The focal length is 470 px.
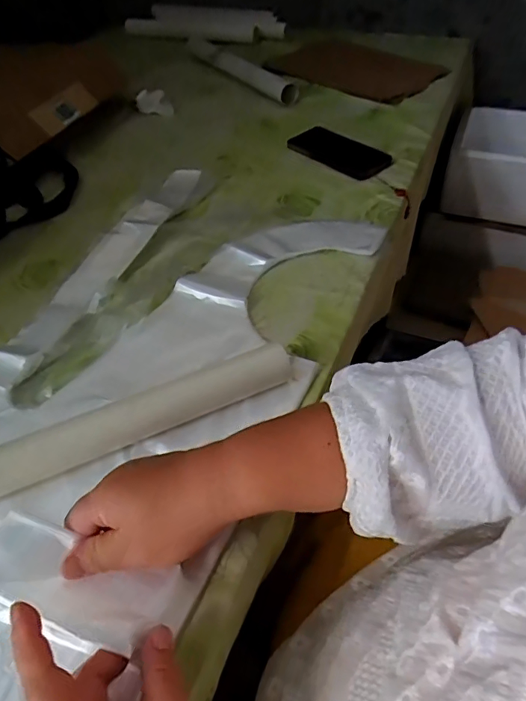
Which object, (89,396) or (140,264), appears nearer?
(89,396)

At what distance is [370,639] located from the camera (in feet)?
0.986

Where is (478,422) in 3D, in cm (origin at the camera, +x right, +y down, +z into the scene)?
(13.1, 4.4, 28.5)

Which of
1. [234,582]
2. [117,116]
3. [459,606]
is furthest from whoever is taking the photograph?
[117,116]

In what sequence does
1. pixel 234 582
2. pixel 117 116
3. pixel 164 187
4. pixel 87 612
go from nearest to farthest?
1. pixel 87 612
2. pixel 234 582
3. pixel 164 187
4. pixel 117 116

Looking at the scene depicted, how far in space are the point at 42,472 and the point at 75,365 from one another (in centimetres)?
13.0

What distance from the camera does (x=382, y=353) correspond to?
1025mm

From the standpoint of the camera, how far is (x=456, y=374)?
0.977 ft

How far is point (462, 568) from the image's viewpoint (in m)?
0.288

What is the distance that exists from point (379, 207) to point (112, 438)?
18.12 inches

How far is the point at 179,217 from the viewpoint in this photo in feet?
2.108

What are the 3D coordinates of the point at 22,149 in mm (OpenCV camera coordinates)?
(-361, -302, 699)

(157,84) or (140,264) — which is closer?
(140,264)

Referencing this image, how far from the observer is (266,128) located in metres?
0.806

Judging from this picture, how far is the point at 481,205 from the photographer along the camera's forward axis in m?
1.105

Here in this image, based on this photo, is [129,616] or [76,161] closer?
[129,616]

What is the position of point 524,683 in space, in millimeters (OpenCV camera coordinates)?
(94, 120, 169)

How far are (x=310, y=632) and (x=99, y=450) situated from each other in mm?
233

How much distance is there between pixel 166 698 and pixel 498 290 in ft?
3.049

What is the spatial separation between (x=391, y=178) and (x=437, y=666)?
24.79 inches

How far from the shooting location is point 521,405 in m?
0.287

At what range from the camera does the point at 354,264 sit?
1.867 feet

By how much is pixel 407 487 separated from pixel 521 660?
0.124 m
